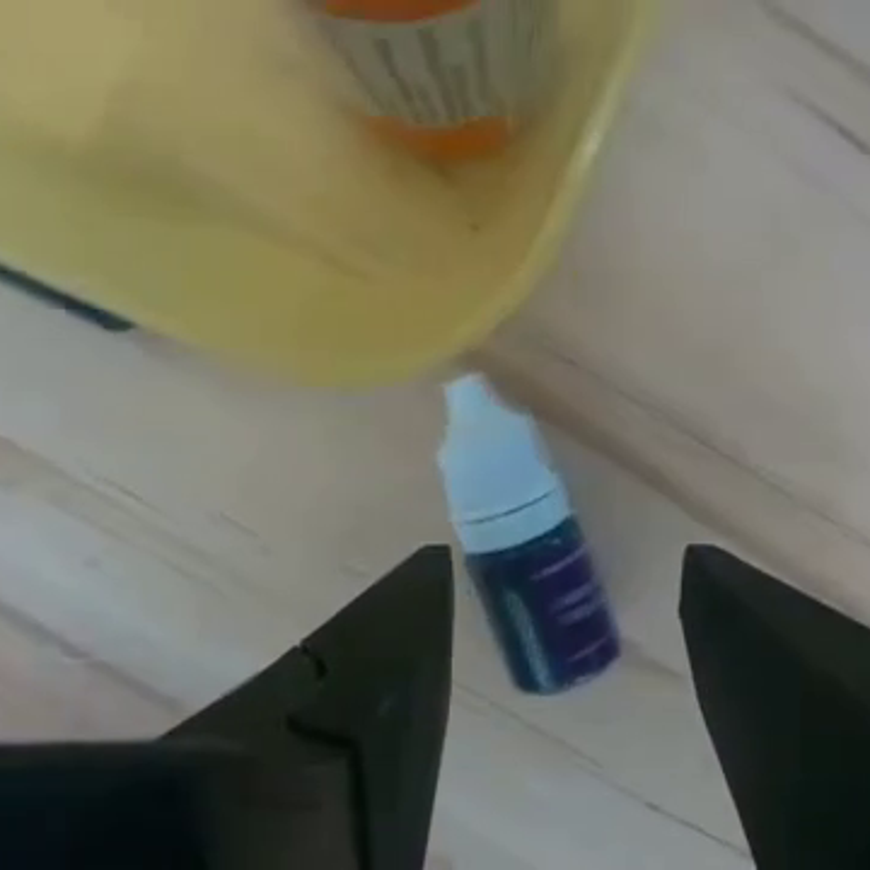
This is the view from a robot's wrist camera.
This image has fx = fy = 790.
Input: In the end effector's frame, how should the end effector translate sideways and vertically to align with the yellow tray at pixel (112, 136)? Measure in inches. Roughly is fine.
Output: Left: 3 inches; up: 2 inches
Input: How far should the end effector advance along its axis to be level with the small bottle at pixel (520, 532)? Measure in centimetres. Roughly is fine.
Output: 1 centimetre
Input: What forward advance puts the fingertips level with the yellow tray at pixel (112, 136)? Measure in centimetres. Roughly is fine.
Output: 4 centimetres
